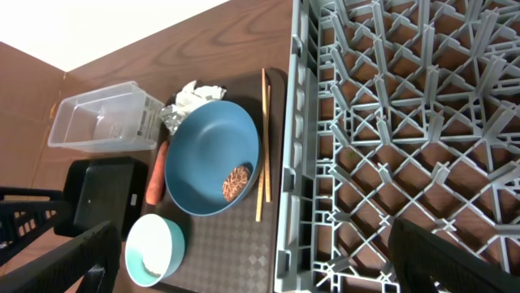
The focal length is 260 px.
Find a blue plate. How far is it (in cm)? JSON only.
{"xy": [215, 142], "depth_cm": 51.1}
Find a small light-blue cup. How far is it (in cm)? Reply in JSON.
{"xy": [156, 235], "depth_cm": 50.1}
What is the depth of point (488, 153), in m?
0.293
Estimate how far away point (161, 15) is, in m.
0.677
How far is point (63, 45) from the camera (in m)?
0.823
